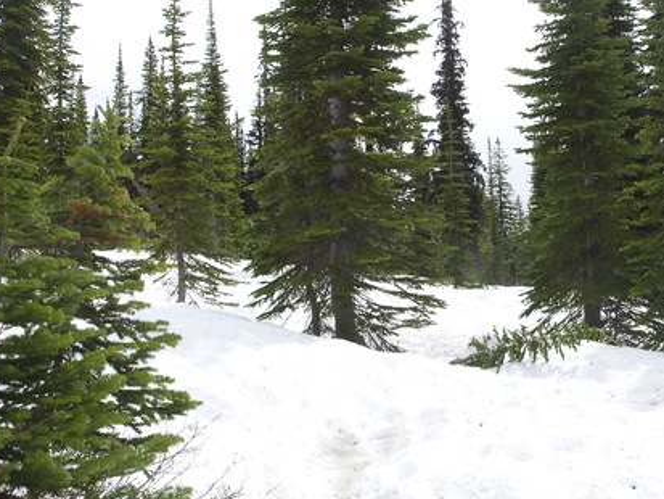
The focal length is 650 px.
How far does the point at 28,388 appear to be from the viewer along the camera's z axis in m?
4.22

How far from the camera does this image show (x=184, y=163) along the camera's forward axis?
75.9ft

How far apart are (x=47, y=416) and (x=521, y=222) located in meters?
56.5

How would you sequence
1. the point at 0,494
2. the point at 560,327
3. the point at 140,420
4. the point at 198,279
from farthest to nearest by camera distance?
the point at 198,279, the point at 560,327, the point at 140,420, the point at 0,494

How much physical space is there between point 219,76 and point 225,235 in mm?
12413

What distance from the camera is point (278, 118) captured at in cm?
1461

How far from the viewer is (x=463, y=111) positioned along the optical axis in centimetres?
3428

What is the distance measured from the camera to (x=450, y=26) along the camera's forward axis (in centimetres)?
3380

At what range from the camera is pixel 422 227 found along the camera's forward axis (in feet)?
46.7

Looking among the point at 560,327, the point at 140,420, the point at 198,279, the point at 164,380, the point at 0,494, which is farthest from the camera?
the point at 198,279

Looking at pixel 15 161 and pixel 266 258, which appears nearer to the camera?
pixel 15 161

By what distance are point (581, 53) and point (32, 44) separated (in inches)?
680

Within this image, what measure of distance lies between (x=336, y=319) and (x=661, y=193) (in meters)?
7.83

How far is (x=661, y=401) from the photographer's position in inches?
394

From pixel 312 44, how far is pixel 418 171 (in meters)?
3.63

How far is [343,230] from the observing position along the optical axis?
13.4 m

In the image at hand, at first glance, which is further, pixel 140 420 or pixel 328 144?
pixel 328 144

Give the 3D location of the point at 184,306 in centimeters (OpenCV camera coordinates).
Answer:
(-297, 117, 1425)

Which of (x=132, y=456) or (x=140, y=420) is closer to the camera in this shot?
(x=132, y=456)

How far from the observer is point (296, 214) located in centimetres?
1491

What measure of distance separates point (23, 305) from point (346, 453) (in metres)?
6.72

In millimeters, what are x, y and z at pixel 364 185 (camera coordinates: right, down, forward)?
(767, -1399, 14183)

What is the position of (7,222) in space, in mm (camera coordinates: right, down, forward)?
(-1882, -165, 4200)
